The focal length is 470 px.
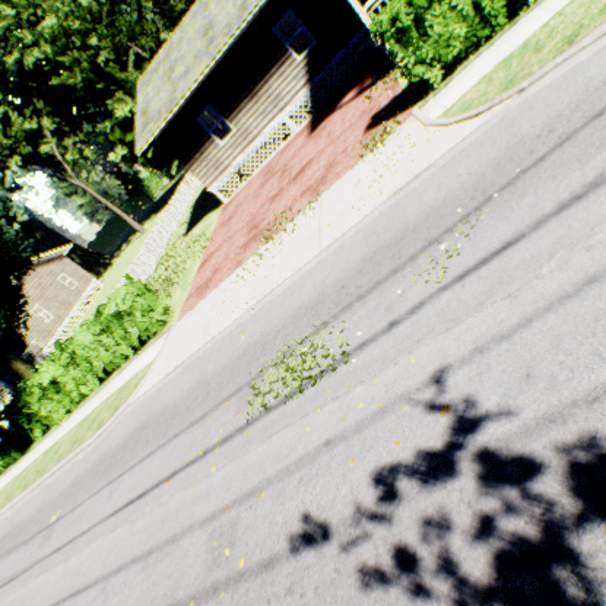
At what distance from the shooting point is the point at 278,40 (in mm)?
20077

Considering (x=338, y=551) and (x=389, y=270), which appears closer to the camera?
(x=338, y=551)

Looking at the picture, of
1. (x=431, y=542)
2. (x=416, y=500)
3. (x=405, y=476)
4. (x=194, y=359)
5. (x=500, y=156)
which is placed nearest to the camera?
(x=431, y=542)

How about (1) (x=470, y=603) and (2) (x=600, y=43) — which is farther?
(2) (x=600, y=43)

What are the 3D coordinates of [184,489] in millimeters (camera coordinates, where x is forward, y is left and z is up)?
(8212, 2144, -3404)

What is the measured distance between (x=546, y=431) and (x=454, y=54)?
10.1 metres

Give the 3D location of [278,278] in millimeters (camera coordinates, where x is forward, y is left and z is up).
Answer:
(11567, 608, 572)

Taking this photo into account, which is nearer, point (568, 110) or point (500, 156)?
point (568, 110)

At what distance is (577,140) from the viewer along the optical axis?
6.56m

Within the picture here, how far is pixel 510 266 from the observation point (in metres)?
5.88

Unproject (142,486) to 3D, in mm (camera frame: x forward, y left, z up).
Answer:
(9594, 3401, -3914)

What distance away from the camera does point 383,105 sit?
14606 millimetres

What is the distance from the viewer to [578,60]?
793cm

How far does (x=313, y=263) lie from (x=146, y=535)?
6408 millimetres

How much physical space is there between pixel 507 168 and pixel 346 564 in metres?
6.10

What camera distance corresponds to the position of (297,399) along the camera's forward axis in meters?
7.40

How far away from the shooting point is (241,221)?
18932 millimetres

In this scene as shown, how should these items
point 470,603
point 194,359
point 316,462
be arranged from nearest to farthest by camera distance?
1. point 470,603
2. point 316,462
3. point 194,359

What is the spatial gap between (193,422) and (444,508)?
665cm

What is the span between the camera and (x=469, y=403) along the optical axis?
492 centimetres

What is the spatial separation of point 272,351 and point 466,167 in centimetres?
486

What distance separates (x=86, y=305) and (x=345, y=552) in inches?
1716

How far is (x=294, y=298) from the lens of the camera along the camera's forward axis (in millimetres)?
10120
